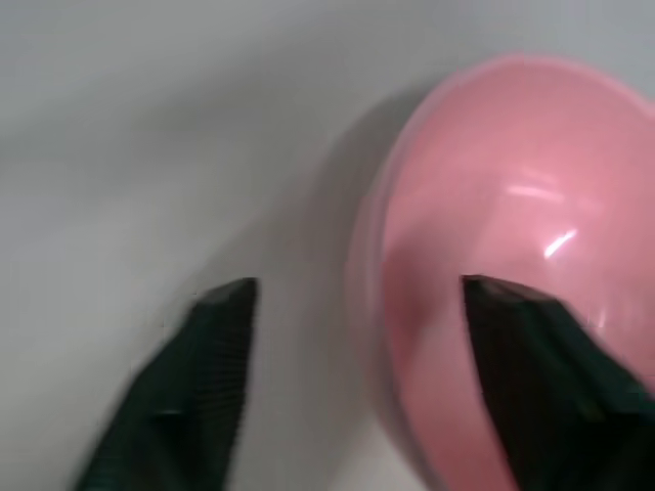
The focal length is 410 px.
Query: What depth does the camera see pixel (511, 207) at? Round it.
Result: In camera coordinates, pixel (511, 207) has a depth of 16 centimetres.
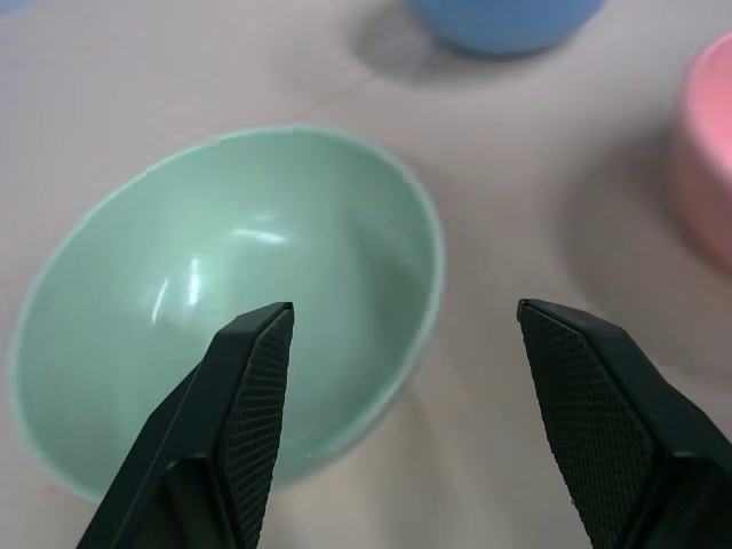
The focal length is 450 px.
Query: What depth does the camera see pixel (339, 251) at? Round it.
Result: In camera coordinates, pixel (339, 251) has a depth of 20 centimetres.
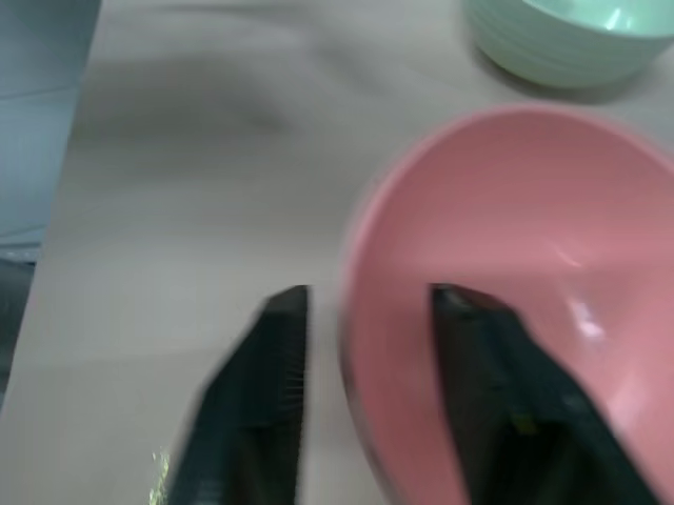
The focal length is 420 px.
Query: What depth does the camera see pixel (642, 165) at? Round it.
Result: In camera coordinates, pixel (642, 165) has a depth of 13 centimetres.
